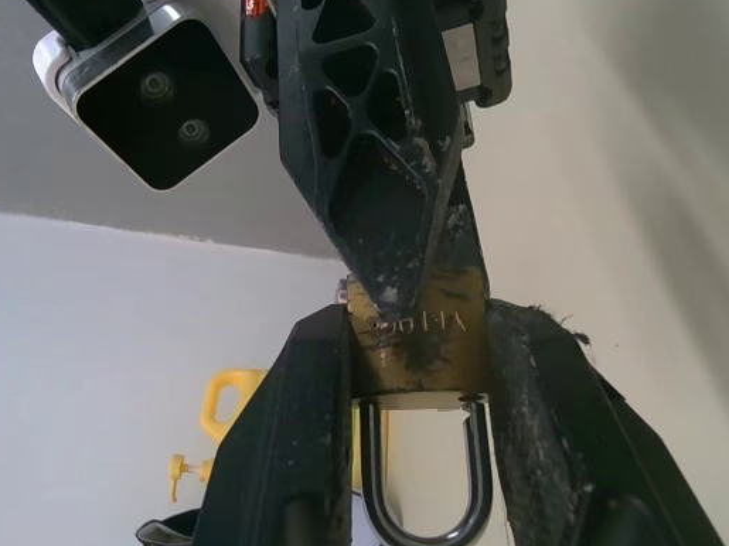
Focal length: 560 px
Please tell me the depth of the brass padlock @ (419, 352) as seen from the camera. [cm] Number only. 8.9
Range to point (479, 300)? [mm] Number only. 92
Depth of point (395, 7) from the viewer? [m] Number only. 0.083
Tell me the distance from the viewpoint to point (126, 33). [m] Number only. 0.142
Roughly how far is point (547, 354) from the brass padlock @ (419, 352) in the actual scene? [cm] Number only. 2.2
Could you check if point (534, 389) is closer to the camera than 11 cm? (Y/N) Y.
